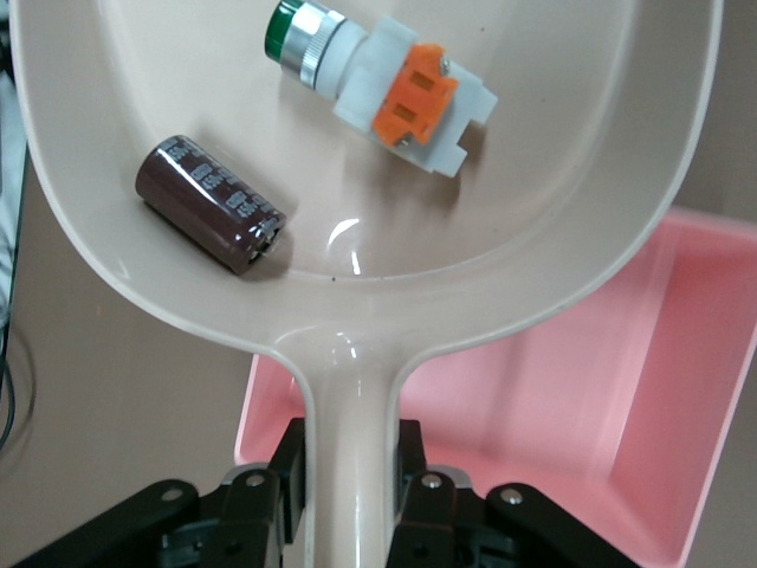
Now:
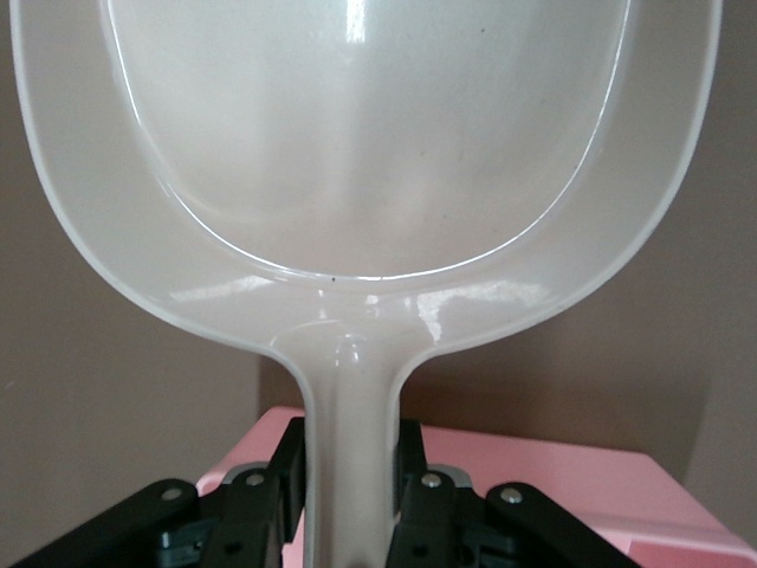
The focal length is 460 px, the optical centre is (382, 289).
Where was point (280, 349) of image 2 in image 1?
moved
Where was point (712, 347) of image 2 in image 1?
[730, 152]
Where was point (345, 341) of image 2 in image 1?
moved
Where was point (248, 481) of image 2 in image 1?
on the gripper
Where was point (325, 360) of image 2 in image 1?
moved
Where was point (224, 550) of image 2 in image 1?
on the gripper
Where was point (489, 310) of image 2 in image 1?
moved
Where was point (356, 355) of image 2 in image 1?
moved
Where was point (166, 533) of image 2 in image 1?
on the gripper
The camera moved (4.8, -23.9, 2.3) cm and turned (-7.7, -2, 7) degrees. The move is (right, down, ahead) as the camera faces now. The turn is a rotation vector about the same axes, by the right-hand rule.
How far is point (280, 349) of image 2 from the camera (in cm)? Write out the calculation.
Same point in image 1: it moved, so can't triangulate
Estimated depth ≈ 14.8 cm
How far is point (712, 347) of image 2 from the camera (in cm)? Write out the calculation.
Same point in image 1: (730, 152)
Lens distortion: small
With the camera's turn undone = (730, 152) rotated by (7.7, 2, -7) degrees = (753, 29)
Disparity in y = 29 - 347 = -318 px
Pixels from centre = 29 - 289 = -260 px
Depth = (focal length * move down - pixels from centre * move ahead) / disparity = (460 * (-23.9) - (-260) * 2.3) / (-318) = (-10994 - (-598)) / (-318) = -10396 / (-318) = 32.7 cm
